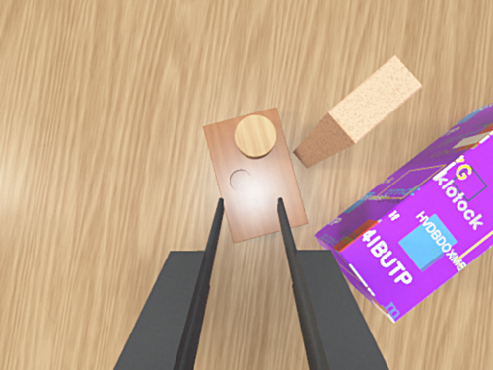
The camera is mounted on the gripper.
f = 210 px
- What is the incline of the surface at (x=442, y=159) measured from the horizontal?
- 90 degrees
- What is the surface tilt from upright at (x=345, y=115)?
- 90 degrees
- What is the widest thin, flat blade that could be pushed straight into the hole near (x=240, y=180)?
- 17 millimetres
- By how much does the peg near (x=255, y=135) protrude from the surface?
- 12 millimetres
